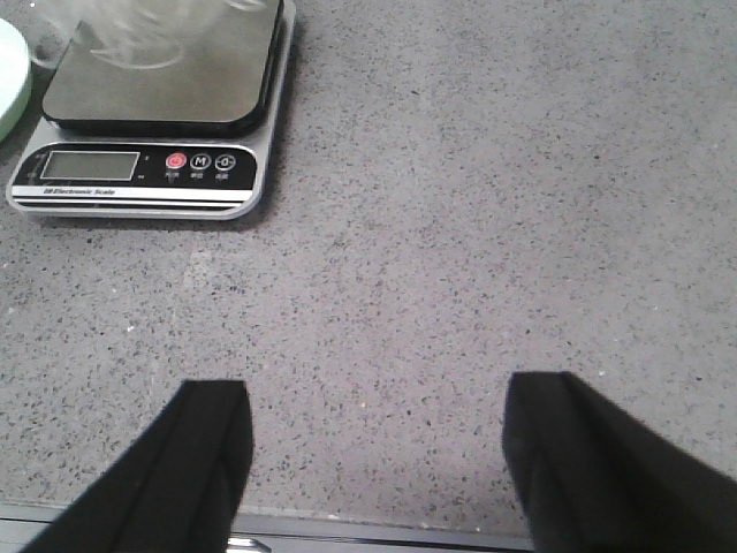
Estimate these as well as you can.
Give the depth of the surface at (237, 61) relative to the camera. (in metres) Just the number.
0.360
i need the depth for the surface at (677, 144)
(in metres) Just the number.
0.356
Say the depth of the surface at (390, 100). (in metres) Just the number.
0.388
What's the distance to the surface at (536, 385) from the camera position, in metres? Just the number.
0.099
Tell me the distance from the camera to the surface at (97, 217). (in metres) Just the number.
0.342
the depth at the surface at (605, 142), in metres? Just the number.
0.360
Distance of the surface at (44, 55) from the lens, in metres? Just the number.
0.424
